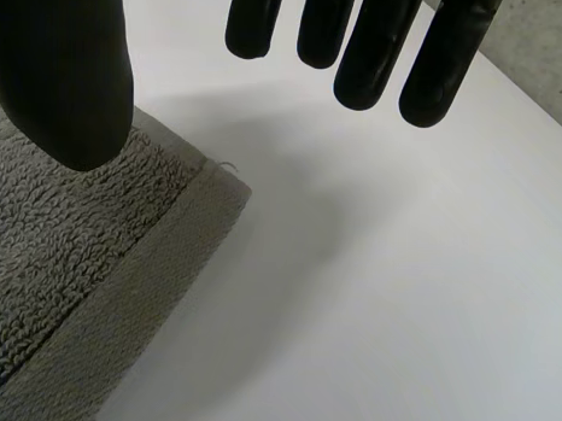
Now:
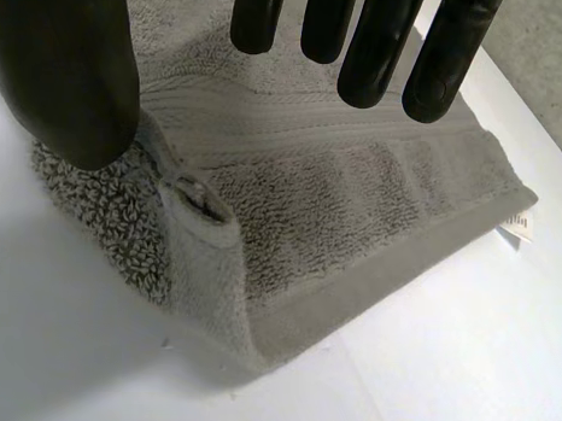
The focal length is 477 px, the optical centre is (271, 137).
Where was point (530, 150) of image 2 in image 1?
[545, 160]
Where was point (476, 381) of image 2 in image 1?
out of view
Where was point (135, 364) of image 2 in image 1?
out of view
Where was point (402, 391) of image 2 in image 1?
out of view
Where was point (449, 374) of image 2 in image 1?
out of view
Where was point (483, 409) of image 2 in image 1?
out of view
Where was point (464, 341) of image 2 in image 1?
out of view
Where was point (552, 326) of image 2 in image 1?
out of view
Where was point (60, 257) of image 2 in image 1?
out of view
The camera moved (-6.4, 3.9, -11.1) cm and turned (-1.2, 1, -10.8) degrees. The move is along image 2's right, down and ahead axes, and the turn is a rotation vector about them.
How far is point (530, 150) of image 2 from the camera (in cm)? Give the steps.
In image 1: (545, 160)
Lens distortion: small
With the camera's turn undone = (545, 160) rotated by (1.2, -1, 10.8) degrees = (525, 199)
Parallax in y = 199 - 150 = 49 px
Pixels from centre = 199 - 137 = 62 px
Depth = (focal length * move down - pixels from centre * move ahead) / parallax = (477 * 3.9 - 62 * (-11.1)) / 49 = (1860.3 - (-688.2)) / 49 = 2548.5 / 49 = 52.0 cm
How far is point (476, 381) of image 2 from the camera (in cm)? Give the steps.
In image 1: out of view, so can't triangulate
Depth: about 21.6 cm
